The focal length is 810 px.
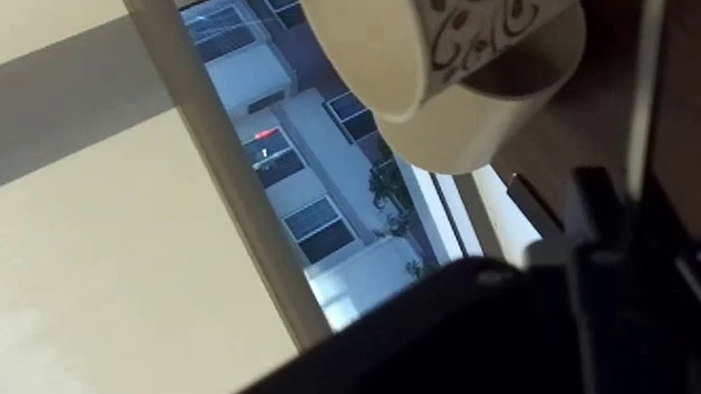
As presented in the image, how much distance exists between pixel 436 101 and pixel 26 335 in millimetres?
535

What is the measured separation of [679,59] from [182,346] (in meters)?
0.593

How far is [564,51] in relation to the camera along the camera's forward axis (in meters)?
0.328

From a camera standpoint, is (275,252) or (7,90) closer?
(7,90)

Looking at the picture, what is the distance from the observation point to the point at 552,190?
1.426 feet

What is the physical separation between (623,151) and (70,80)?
20.33 inches

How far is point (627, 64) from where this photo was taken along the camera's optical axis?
12.95 inches

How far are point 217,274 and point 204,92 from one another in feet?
0.558

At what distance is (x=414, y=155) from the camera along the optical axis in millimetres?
384

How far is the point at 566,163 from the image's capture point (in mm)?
409

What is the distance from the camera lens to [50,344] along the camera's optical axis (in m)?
0.750

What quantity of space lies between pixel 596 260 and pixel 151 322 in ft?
2.281

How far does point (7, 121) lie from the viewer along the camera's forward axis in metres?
0.712

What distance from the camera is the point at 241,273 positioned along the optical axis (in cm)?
79.9

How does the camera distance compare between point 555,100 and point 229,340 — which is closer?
point 555,100

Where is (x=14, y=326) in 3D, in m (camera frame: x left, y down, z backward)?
(0.276, 0.106, -0.738)

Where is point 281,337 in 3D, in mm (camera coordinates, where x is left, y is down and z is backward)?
(64, 135, -822)

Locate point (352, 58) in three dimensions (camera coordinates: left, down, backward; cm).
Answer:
(-0.1, -4.9, -28.6)

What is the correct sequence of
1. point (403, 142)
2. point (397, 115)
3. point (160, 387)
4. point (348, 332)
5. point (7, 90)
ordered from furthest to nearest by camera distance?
point (160, 387) → point (7, 90) → point (403, 142) → point (397, 115) → point (348, 332)

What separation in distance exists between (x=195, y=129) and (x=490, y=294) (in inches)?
26.32

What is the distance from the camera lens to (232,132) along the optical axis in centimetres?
77.2

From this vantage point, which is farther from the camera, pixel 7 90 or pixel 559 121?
pixel 7 90

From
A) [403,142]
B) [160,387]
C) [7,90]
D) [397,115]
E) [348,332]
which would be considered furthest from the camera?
[160,387]
